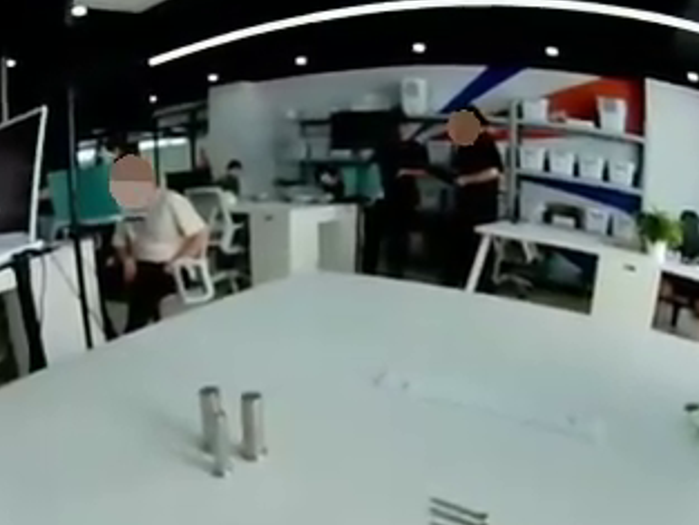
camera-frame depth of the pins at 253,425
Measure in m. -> 0.41 m
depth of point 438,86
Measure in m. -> 5.83 m
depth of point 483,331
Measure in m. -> 0.85 m
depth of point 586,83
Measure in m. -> 5.08 m
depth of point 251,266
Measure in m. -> 3.83 m
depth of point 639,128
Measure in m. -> 4.79 m
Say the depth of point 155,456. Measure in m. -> 0.40 m
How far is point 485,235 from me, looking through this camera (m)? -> 3.20 m
